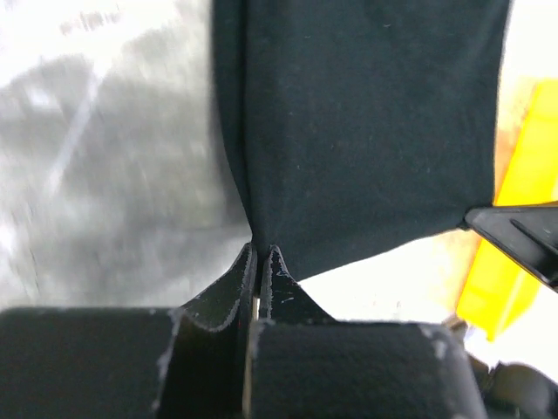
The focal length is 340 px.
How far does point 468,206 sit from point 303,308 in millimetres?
271

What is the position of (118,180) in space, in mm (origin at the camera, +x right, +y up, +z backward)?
(-64, 13, -137)

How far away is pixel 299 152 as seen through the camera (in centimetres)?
18.1

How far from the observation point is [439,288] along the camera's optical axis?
441 mm

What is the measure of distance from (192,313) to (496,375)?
517mm

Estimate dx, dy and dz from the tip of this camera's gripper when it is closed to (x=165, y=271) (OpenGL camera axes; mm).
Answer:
(-49, -11, -15)

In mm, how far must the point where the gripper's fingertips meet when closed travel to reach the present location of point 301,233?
50

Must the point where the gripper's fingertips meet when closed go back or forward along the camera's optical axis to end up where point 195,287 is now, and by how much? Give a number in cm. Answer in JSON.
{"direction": "forward", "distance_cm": 3.1}

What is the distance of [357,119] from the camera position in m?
0.208

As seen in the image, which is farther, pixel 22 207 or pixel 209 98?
pixel 209 98

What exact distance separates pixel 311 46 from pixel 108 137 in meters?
0.107

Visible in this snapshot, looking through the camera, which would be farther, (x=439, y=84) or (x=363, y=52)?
(x=439, y=84)

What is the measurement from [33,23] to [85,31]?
0.57 inches

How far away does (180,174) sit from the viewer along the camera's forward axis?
0.154m

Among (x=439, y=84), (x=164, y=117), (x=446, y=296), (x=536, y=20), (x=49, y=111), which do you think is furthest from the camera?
(x=446, y=296)

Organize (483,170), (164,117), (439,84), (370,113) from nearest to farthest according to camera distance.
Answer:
(164,117) → (370,113) → (439,84) → (483,170)

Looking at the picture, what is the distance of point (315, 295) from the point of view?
25.7 centimetres

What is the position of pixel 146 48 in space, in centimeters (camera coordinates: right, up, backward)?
(-5.0, 6.2, -12.8)

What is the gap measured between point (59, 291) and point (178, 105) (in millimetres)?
90

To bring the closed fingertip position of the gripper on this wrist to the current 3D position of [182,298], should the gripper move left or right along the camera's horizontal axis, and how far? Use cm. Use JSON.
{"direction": "left", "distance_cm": 4.4}

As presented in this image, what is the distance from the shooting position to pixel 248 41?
150mm

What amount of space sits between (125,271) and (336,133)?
13.3 centimetres

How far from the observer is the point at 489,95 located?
0.306 metres

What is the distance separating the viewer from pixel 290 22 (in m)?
0.159

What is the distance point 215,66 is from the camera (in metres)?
0.148

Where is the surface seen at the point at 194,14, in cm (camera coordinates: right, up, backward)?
(-3.3, 7.9, -13.5)

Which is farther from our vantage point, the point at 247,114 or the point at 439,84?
the point at 439,84
